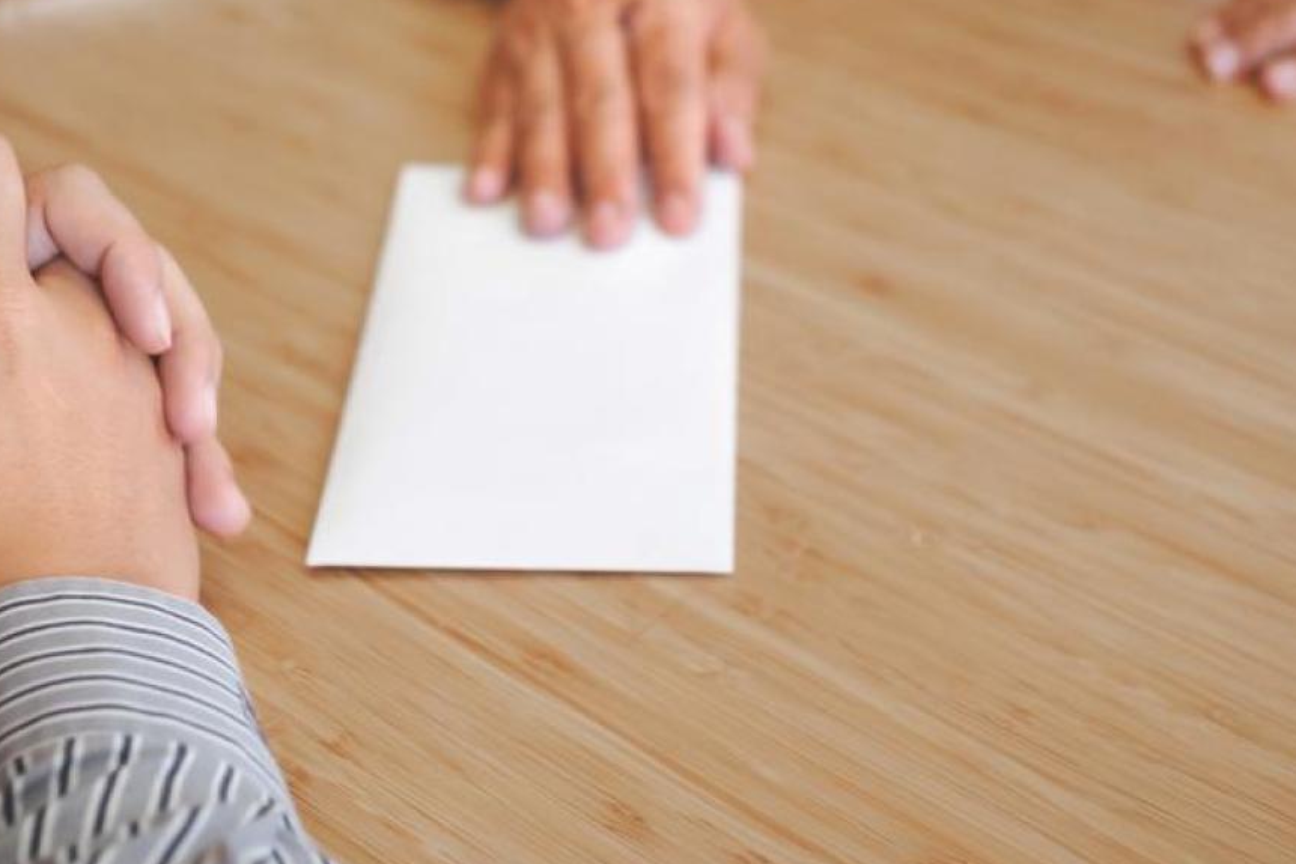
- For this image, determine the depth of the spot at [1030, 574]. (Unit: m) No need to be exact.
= 0.87
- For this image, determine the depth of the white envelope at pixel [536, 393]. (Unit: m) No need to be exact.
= 0.95
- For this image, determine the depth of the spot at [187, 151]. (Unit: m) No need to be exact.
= 1.06
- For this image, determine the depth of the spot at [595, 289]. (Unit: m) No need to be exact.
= 1.00
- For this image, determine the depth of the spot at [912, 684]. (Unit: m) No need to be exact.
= 0.84
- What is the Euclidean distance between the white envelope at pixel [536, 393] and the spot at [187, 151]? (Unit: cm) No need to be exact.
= 17
